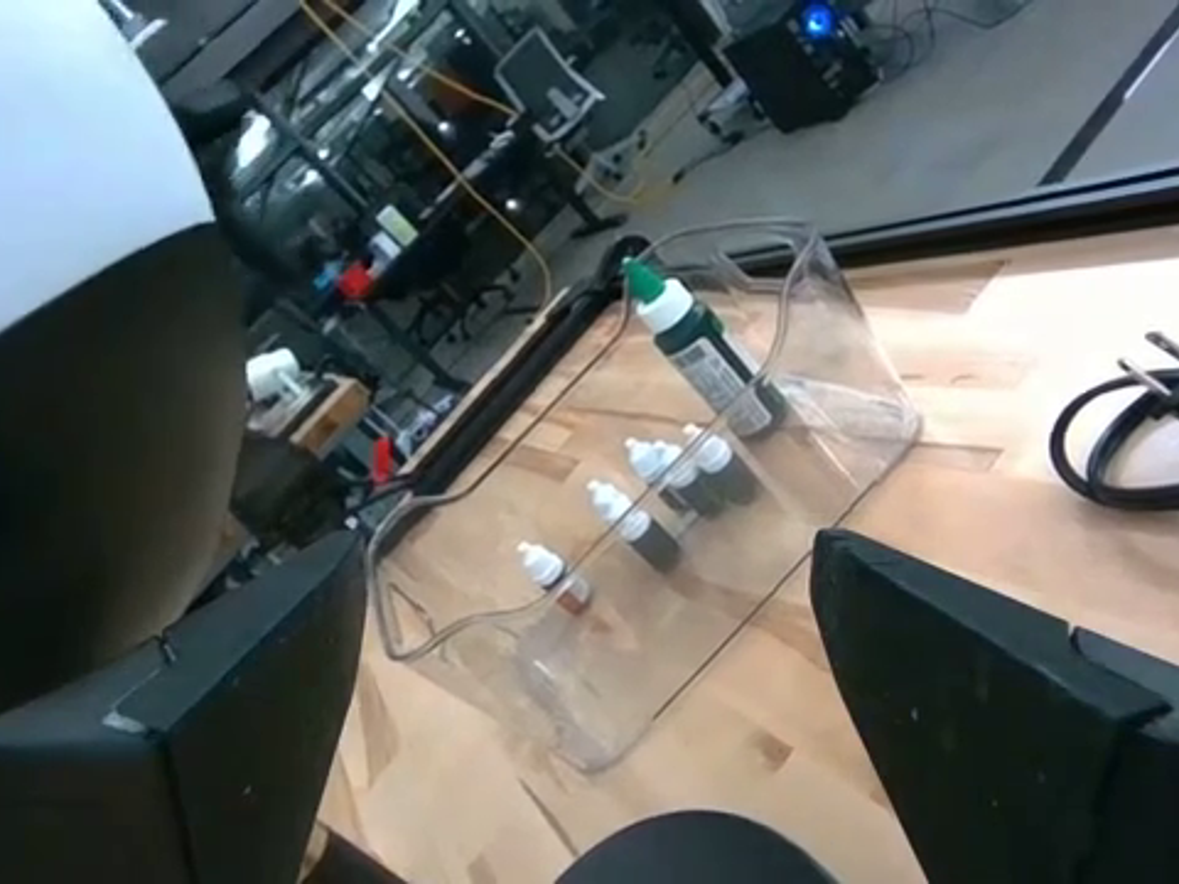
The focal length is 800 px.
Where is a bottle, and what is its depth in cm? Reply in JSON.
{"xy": [708, 357], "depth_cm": 38.3}
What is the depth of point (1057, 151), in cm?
195.2
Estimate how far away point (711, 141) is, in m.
4.220
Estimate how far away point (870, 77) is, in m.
3.193
